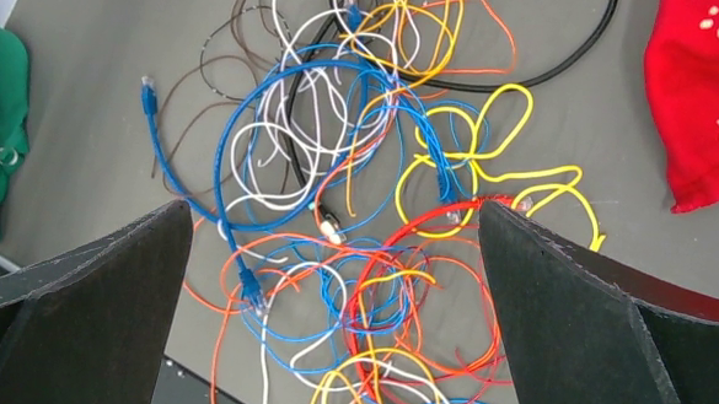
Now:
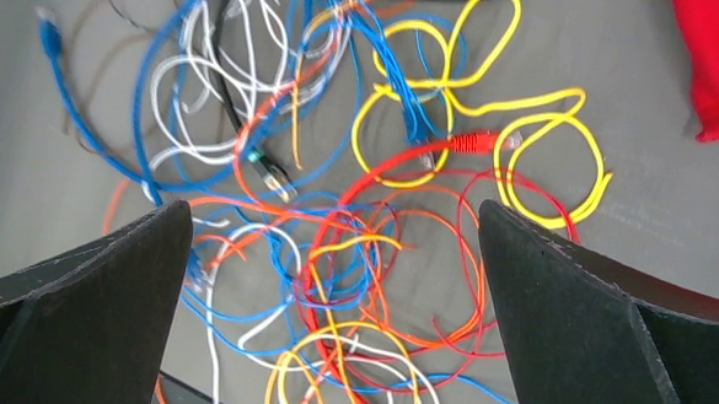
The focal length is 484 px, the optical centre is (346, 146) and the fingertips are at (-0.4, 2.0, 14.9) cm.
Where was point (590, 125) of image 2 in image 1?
[587, 196]
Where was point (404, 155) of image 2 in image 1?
[437, 211]
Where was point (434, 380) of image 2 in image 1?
[455, 403]
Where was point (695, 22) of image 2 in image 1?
[665, 120]
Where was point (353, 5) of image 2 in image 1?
[401, 90]
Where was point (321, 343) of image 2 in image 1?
[360, 365]
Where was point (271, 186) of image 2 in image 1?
[325, 230]
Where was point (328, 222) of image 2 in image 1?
[375, 257]
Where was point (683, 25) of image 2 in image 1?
[657, 122]
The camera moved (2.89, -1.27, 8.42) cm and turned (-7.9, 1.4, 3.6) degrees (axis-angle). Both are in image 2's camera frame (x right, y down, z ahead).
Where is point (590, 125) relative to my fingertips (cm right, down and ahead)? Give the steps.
In image 1: (587, 196)
Lens distortion: small, but the shift is too small to rely on once the turn is undone
Estimated depth ≈ 30.4 cm
Right of the camera ≈ 15.5 cm
Down from the camera ≈ -1.3 cm
Offset = (right, down, depth) − fingertips = (15.5, -1.3, 30.4) − (-0.4, 2.0, 14.9) = (15.9, -3.3, 15.5) cm
Between the fingers? no
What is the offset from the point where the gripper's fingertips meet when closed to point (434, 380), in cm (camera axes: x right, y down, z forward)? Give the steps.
In image 1: (455, 403)
Lens distortion: small
Corrected for the turn = (455, 403) rotated by (7.9, -1.4, -3.6) degrees = (449, 315)
Parallax in y = 315 − 380 = -65 px
Pixels from centre = 315 − 146 = 169 px
Depth = (focal length × move down − pixels from centre × move ahead) ÷ parallax = (484 × (-1.27) − 169 × 8.42) ÷ (-65) = (-614.68 − 1422.98) ÷ (-65) = -2037.66 ÷ (-65) = 31.3 cm
Right of the camera = (x − centre x) × depth ÷ focal length = (434 − 346) × 31.3 ÷ 484 = 5.7 cm
Down from the camera = (y − centre y) × depth ÷ focal length = (380 − 146) × 31.3 ÷ 484 = 15.1 cm
Offset = (right, down, depth) − fingertips = (5.7, 15.1, 31.3) − (-0.4, 2.0, 14.9) = (6.1, 13.1, 16.4) cm
Between the fingers? no
